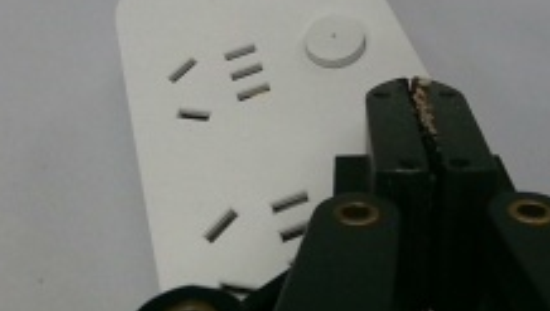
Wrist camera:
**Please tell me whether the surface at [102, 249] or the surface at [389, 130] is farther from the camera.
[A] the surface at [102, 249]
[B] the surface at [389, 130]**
A

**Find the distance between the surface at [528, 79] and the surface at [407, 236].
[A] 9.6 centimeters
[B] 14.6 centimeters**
A

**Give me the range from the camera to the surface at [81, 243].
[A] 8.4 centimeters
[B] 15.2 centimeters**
B

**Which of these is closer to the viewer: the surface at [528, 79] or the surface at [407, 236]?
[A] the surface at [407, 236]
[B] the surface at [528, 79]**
A

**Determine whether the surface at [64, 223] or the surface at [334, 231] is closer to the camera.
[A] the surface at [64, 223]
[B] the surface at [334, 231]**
B

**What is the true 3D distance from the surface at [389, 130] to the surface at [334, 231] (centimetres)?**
2.3 centimeters.

